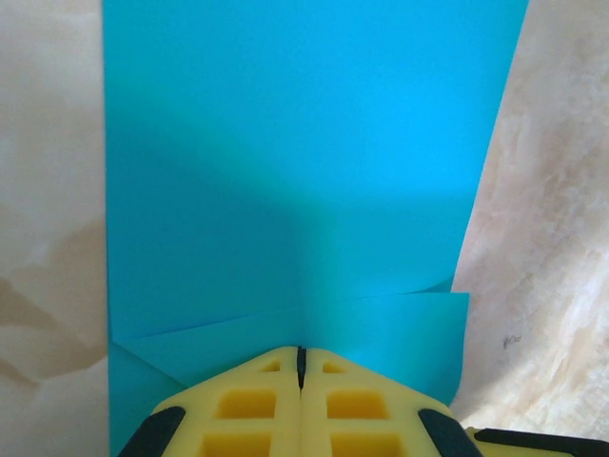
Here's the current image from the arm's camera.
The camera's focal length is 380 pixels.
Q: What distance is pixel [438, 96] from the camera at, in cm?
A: 9.6 cm.
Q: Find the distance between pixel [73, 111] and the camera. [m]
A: 0.055 m.
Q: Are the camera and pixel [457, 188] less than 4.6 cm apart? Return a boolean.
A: False
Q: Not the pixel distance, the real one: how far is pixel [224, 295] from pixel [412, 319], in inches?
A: 2.5 in.
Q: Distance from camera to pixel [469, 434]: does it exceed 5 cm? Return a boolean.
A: True
